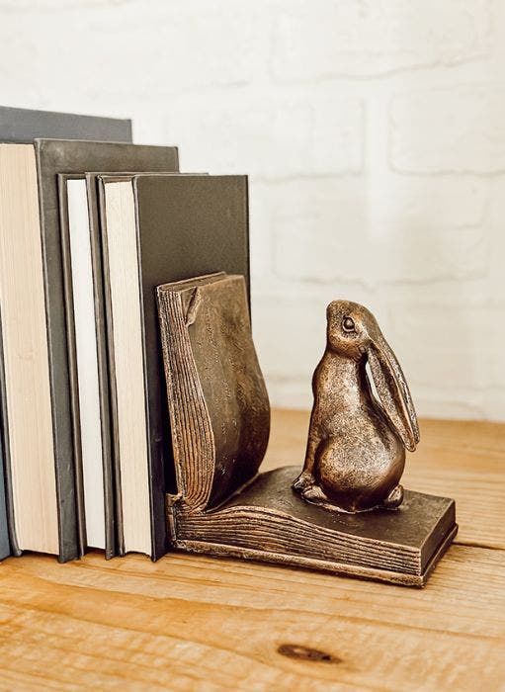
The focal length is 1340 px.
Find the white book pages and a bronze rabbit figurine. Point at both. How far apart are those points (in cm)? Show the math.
White book pages: pixel (85, 364), depth ≈ 71.8 cm
Bronze rabbit figurine: pixel (358, 417), depth ≈ 71.9 cm
Difference in the image plane ≈ 14.9 cm
Depth difference = 71.9 - 71.8 = 0.1 cm
Straight-line distance = √(difference in the image plane² + depth difference²) = √(14.9² + 0.1²) = 14.9 cm
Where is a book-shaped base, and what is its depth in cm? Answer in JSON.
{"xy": [323, 532], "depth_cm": 70.0}
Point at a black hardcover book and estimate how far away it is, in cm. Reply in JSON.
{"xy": [94, 344], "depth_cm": 71.4}
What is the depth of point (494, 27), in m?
0.944
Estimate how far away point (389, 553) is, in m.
0.687
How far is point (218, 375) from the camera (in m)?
0.724
